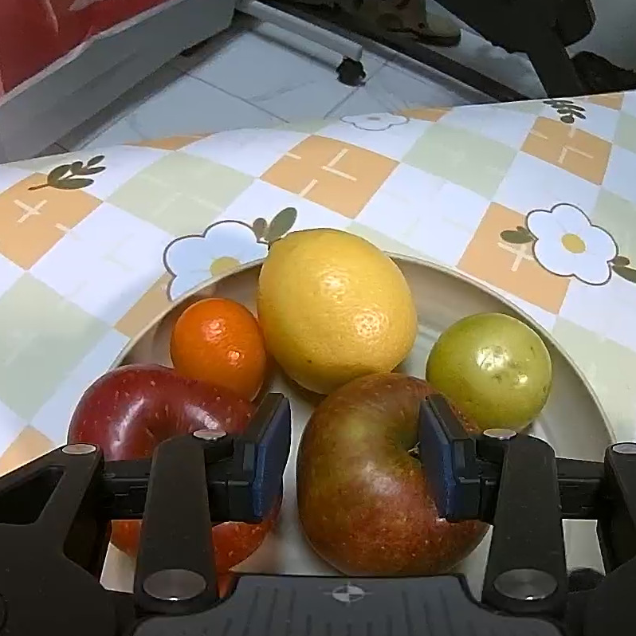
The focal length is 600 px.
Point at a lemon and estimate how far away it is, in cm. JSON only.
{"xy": [333, 307], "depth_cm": 19.9}
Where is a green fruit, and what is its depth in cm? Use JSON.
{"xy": [488, 370], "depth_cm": 20.5}
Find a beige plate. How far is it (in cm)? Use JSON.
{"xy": [582, 408], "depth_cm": 22.0}
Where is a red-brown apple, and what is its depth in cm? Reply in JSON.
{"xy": [378, 486], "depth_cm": 14.0}
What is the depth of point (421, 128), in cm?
35.2
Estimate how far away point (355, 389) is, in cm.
16.6
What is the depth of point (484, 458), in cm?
10.9
